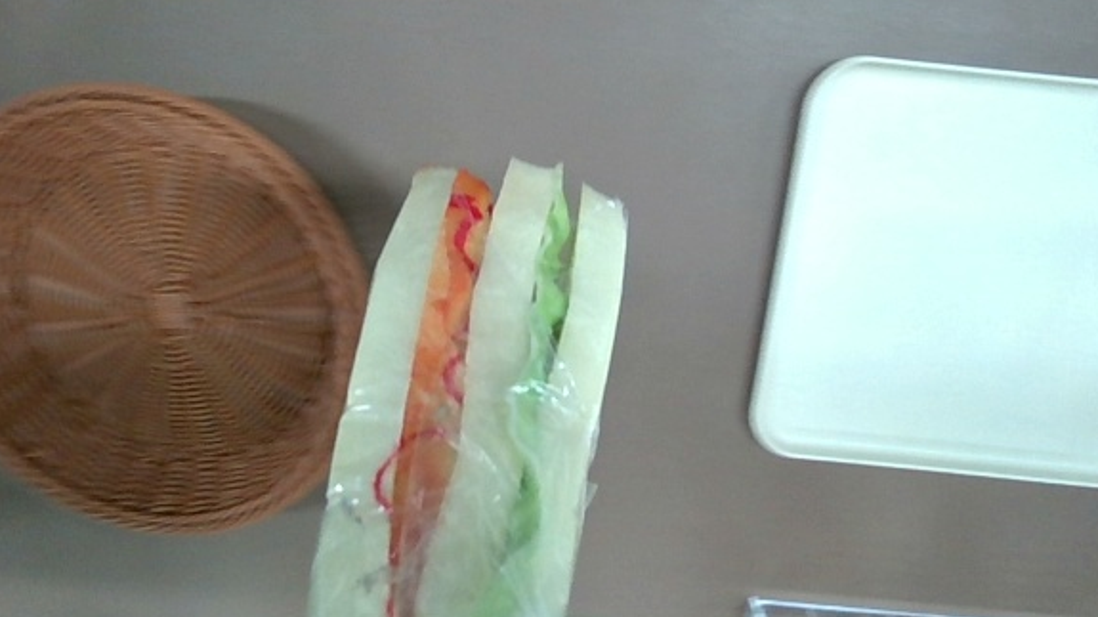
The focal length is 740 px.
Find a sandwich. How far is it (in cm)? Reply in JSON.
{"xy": [470, 423], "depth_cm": 12.0}
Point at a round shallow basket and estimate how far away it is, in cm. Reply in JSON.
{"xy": [161, 283], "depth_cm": 49.1}
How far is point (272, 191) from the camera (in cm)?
46.6
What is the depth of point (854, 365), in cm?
49.9
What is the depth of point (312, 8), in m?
0.455
